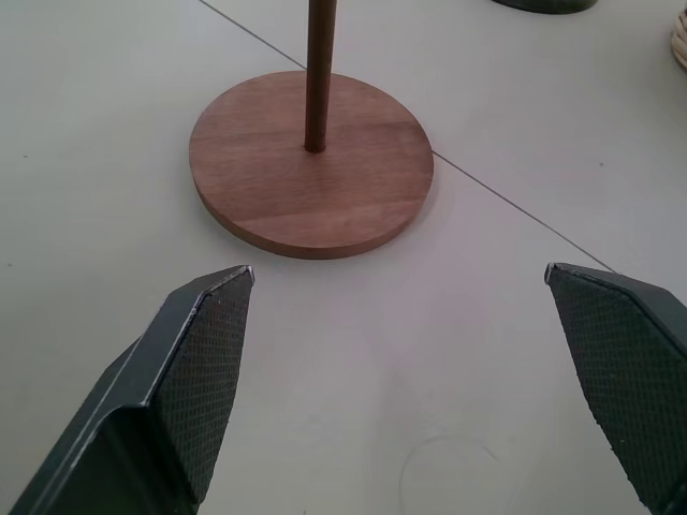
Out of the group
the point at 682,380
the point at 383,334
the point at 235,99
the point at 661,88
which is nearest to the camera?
the point at 682,380

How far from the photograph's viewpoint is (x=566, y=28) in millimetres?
385

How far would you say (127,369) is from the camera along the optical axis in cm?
6.2

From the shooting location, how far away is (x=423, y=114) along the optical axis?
28.9 cm

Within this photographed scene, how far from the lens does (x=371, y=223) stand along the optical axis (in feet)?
0.73

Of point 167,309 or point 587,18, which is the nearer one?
point 167,309

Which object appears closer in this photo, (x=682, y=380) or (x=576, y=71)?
(x=682, y=380)

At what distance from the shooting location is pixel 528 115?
304mm

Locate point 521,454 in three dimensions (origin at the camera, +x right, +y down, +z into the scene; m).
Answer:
(0.074, 0.080, 0.171)

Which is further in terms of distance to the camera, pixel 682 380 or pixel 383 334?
pixel 383 334

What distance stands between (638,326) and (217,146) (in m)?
0.22

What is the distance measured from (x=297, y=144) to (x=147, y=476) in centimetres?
20.8

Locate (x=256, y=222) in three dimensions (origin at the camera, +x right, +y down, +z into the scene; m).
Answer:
(-0.041, -0.017, 0.211)

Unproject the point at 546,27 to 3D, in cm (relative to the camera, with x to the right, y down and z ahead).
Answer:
(19.0, -21.0, 38.1)

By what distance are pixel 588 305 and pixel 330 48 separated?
166 millimetres

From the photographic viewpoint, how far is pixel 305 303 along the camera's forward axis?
0.20 meters

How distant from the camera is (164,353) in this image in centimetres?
6.3

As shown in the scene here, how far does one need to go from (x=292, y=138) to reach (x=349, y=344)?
0.12m

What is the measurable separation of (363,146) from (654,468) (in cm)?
21.1

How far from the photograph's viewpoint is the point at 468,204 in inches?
9.75

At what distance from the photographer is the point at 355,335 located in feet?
0.64

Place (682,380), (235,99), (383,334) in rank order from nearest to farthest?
1. (682,380)
2. (383,334)
3. (235,99)

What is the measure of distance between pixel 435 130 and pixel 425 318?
0.14 meters
